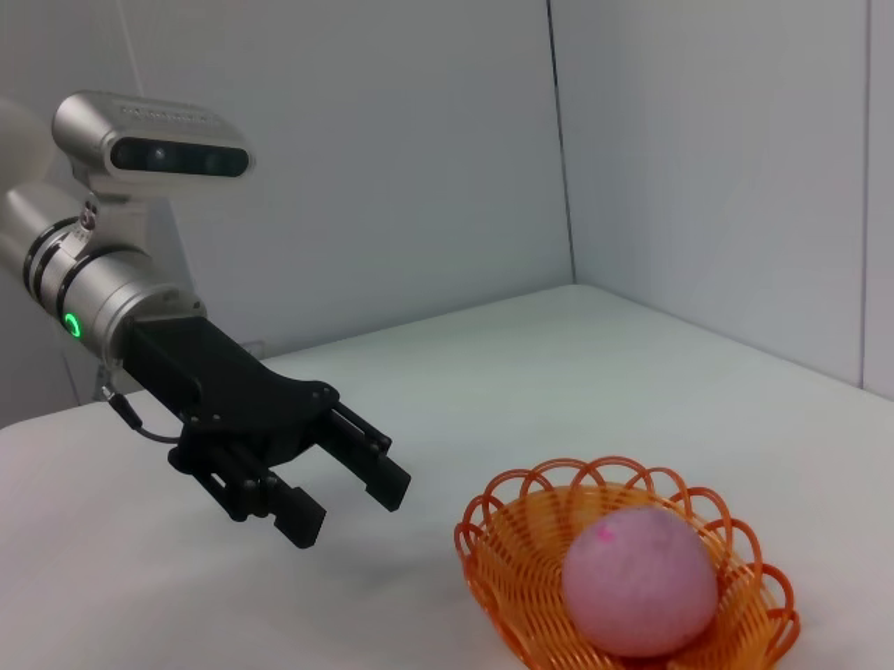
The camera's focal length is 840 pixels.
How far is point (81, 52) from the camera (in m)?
0.800
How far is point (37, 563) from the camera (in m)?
0.528
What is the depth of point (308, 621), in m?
0.431
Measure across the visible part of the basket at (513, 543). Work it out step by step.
Real size ≈ 13.0 cm
Edges: (463, 563), (764, 563)
Apparent size = 764 − 463 = 301 px
